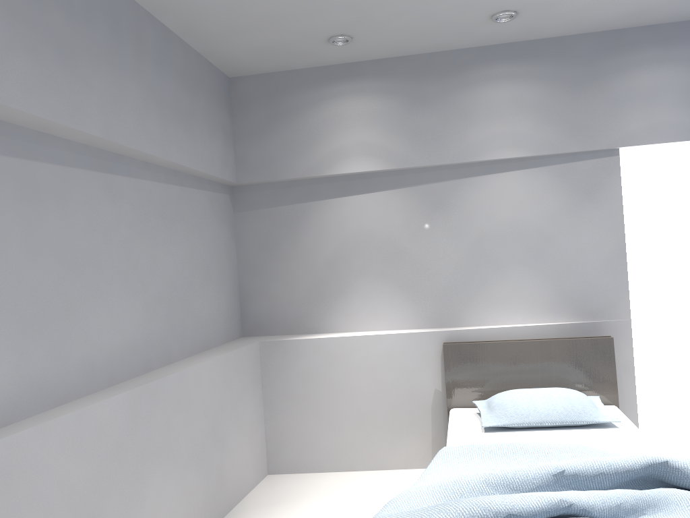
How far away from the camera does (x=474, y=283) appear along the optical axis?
4.02 meters

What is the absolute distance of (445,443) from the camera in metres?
3.93

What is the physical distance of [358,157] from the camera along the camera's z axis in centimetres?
408

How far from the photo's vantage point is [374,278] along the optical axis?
415 cm

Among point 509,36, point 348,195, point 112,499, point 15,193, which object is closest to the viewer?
point 15,193

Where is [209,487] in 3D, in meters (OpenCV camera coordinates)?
(-0.74, 1.24, 3.24)

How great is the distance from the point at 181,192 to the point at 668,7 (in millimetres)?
3060

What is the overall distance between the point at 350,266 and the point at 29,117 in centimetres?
240

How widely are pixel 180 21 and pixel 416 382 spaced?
260cm

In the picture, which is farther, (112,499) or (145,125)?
(145,125)

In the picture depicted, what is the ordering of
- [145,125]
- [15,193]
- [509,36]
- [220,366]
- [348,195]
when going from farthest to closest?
[348,195] > [509,36] > [220,366] > [145,125] > [15,193]

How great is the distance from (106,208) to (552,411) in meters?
2.51

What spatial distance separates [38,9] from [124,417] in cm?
166

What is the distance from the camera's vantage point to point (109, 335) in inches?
108

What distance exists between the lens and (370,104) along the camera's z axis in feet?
13.3

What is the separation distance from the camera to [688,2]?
3.45m

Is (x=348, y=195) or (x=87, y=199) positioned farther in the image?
(x=348, y=195)

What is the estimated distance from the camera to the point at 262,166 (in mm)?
4192

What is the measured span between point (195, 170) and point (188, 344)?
1.03 m

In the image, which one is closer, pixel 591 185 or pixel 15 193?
pixel 15 193

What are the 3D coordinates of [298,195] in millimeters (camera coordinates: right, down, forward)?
(-329, -448, 4253)

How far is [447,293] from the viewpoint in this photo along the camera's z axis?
13.3 ft

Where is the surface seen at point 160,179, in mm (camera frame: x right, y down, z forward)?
(-1026, -439, 3315)
